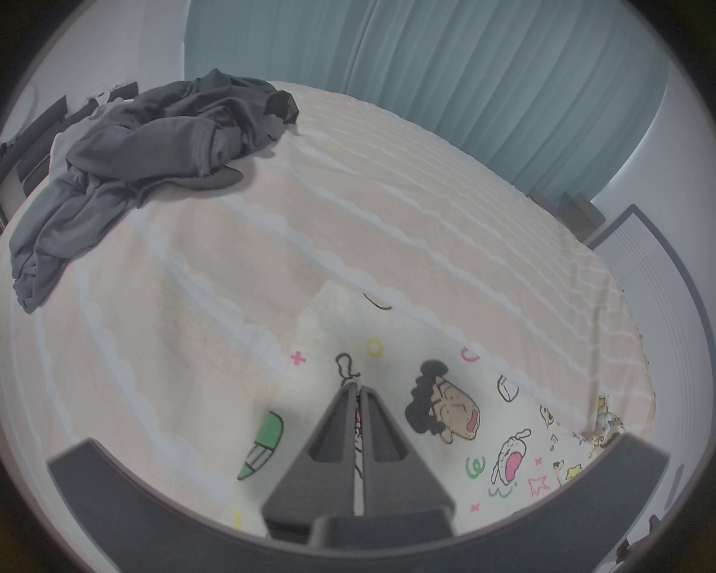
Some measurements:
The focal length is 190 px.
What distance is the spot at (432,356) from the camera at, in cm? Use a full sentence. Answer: Relative to the camera, the spot at (432,356) sits at a depth of 11.2cm.
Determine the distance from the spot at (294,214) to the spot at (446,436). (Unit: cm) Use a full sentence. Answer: The straight-line distance between the spot at (294,214) and the spot at (446,436) is 20.2cm.
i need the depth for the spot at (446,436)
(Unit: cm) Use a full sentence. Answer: The z-distance from the camera to the spot at (446,436) is 9.0cm.
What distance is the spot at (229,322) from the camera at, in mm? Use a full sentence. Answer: From where the picture was taken, the spot at (229,322) is about 102mm away.
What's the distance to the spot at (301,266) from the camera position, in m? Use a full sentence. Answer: Relative to the camera, the spot at (301,266) sits at a depth of 0.136m.
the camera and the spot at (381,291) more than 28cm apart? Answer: No.
